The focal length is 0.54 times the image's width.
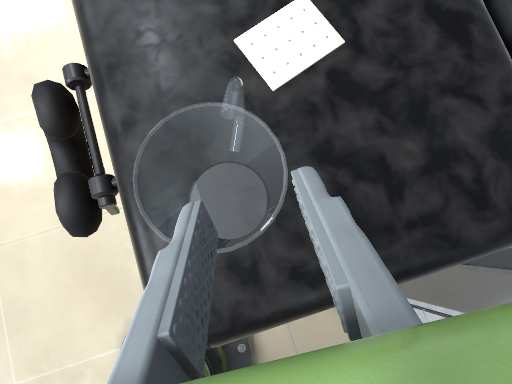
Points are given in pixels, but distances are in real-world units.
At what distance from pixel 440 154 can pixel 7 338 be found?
1.312m

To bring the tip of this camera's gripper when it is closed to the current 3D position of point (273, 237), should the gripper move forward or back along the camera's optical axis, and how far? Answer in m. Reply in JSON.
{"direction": "forward", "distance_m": 0.197}

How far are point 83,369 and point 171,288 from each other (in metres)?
1.134

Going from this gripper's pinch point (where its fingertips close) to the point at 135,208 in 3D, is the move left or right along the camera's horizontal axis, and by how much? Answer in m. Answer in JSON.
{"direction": "left", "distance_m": 0.148}

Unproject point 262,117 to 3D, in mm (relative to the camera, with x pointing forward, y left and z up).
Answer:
(366, -8, 96)

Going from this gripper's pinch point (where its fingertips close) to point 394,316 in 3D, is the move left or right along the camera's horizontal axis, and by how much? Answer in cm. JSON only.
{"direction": "right", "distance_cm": 3.0}

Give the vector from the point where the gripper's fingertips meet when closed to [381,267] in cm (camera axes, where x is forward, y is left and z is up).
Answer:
(-7.8, -3.2, -1.7)

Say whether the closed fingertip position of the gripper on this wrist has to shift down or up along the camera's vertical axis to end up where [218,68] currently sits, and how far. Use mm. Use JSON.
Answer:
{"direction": "up", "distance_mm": 164}

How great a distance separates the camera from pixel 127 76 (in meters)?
0.375

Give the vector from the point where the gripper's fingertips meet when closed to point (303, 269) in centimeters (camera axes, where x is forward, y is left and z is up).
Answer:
(19.3, -5.9, -9.2)

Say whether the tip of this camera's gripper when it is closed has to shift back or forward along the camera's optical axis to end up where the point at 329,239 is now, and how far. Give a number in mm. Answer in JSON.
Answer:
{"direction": "back", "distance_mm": 64}

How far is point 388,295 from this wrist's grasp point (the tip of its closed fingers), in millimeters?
93

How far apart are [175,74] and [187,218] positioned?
0.313 metres

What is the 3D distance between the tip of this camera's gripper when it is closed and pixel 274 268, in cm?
21.4

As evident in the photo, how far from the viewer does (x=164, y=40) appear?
0.381m

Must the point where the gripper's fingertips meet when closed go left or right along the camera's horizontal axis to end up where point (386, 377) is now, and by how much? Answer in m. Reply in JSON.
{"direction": "right", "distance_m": 0.019}

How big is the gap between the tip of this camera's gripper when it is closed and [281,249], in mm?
209

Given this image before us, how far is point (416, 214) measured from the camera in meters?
0.349

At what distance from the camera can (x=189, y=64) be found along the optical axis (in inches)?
14.81

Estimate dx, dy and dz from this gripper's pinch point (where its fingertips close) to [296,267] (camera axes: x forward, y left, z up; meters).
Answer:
(0.193, -0.051, -0.089)
